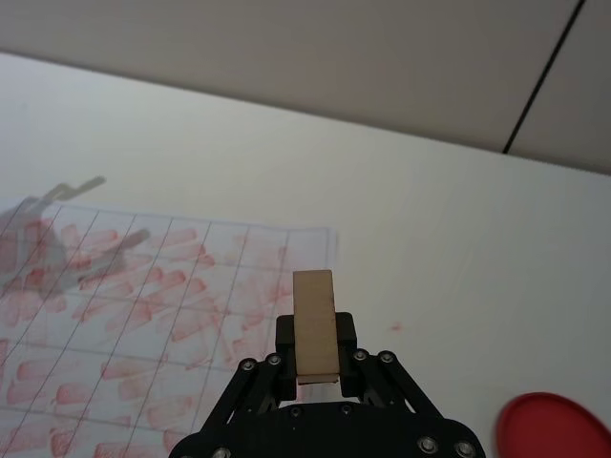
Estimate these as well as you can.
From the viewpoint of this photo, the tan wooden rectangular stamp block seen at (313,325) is 15.7 centimetres away.
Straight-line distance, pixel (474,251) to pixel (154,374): 24.6 centimetres.
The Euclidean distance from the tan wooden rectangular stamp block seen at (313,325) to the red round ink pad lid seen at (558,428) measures 16.8 centimetres.
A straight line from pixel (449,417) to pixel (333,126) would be 26.9 centimetres long.
